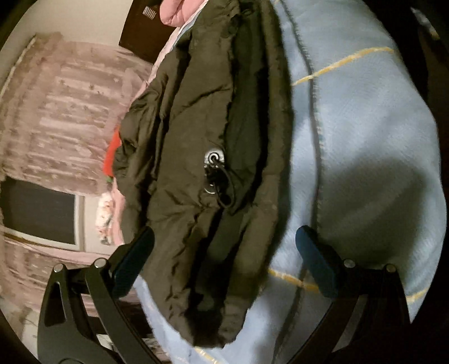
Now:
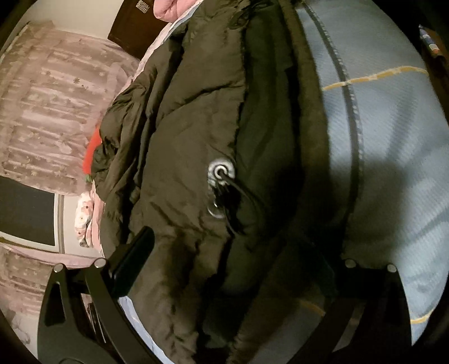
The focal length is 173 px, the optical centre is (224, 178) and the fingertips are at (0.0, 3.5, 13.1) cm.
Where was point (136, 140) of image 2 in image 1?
[151, 140]
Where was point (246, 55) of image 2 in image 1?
[234, 61]
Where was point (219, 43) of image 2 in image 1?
[214, 51]
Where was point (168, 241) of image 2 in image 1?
[176, 217]
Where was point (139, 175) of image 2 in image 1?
[156, 170]
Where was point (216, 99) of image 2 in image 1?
[211, 101]
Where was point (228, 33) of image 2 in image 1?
[221, 42]
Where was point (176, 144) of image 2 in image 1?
[183, 140]
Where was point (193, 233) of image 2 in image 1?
[194, 208]
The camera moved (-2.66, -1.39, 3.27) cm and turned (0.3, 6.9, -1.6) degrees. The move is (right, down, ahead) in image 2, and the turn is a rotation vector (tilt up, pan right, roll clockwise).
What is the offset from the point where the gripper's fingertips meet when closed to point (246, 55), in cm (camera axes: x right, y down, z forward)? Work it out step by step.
Match in image 1: (234, 61)
Lens distortion: noticeable, but triangulation still works here
With the camera's turn undone = (234, 61) rotated by (-0.3, -6.9, 1.6) degrees = (216, 62)
Parallax in x = 216 − 246 = -30 px
Pixels from centre = 216 − 224 = -8 px
Depth = (focal length × move right − pixels from centre × move ahead) / parallax = (173 × (-2.66) − (-8) × 3.27) / (-30) = (-460.18 − (-26.16)) / (-30) = -434.02 / (-30) = 14.5 cm
Right of the camera ≈ 2.3 cm
Down from the camera ≈ -12.8 cm
Offset = (right, down, depth) − fingertips = (2.3, -12.8, 14.5) − (0.0, 3.5, 13.1) = (2.3, -16.3, 1.4) cm
Is that point where the fingertips would close? no
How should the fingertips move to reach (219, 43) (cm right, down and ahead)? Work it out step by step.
Match in image 1: (214, 51)
Lens distortion: noticeable, but triangulation still works here
With the camera's turn undone = (214, 51) rotated by (-0.3, -6.9, 1.6) degrees = (197, 50)
Parallax in x = 197 − 219 = -22 px
Pixels from centre = 197 − 224 = -27 px
Depth = (focal length × move right − pixels from centre × move ahead) / parallax = (173 × (-2.66) − (-27) × 3.27) / (-22) = (-460.18 − (-88.29)) / (-22) = -371.89 / (-22) = 16.9 cm
Right of the camera ≈ -0.7 cm
Down from the camera ≈ -17.1 cm
Offset = (right, down, depth) − fingertips = (-0.7, -17.1, 16.9) − (0.0, 3.5, 13.1) = (-0.7, -20.6, 3.8) cm
Is that point where the fingertips would close? no
